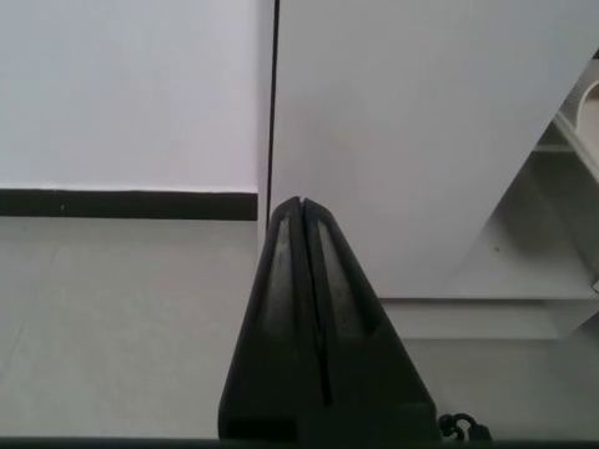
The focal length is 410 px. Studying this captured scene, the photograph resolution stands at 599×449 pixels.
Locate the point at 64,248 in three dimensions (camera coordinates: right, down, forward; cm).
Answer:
(-42.3, 4.3, 69.0)

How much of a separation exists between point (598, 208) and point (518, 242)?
10.7 centimetres

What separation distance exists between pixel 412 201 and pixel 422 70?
0.463 feet

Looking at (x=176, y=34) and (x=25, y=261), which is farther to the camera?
(x=25, y=261)

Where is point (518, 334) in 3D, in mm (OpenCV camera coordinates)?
(359, 182, 688)

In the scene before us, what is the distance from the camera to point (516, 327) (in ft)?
2.287

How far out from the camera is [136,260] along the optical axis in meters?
0.692

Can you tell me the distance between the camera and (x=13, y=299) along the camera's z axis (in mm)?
622

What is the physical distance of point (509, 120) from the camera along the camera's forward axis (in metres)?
0.356

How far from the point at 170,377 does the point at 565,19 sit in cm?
59.9

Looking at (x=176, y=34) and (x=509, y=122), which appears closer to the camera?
(x=509, y=122)

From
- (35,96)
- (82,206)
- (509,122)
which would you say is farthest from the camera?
(82,206)

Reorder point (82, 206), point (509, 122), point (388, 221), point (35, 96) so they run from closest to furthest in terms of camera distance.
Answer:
point (509, 122) → point (388, 221) → point (35, 96) → point (82, 206)

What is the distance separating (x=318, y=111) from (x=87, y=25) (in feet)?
1.258

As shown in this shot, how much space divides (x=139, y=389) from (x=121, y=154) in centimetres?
37.3

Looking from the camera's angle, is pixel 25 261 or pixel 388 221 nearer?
pixel 388 221

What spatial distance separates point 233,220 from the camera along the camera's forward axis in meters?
0.759

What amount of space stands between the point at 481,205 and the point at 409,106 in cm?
15.1

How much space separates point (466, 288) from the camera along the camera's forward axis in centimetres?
56.2

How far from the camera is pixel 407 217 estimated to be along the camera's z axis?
0.438 meters

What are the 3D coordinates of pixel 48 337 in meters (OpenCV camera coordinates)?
(-0.391, 0.176, 0.592)

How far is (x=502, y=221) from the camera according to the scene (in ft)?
2.082

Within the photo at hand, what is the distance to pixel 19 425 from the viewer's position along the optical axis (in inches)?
20.14
